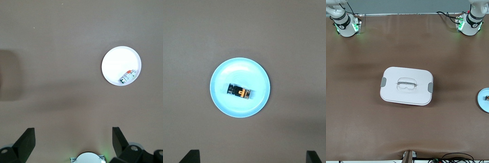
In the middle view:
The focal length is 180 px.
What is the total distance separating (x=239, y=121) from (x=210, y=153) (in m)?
0.147

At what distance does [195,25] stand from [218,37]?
3.15 inches

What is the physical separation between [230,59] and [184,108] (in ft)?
0.717

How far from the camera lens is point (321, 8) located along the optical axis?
54.4 cm

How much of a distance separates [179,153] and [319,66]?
53.5cm

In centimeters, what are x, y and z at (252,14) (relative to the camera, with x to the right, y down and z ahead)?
(2.7, -20.8, 56.9)

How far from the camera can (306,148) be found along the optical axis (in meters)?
0.557

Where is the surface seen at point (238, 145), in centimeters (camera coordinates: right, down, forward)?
(-1.9, 21.0, 58.3)

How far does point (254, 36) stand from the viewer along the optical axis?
570 millimetres

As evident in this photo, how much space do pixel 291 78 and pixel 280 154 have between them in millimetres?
251

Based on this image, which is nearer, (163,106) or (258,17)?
(258,17)

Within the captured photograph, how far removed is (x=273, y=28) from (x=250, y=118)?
293 millimetres

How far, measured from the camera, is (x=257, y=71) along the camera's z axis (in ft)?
1.851

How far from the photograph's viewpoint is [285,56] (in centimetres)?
56.0

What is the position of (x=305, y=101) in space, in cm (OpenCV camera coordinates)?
(19.4, 6.4, 55.5)

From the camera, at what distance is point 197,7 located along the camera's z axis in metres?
0.588

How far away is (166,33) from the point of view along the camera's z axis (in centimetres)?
60.2

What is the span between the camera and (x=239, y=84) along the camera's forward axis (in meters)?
0.575

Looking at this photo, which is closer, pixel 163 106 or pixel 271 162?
pixel 271 162

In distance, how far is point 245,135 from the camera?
579 mm
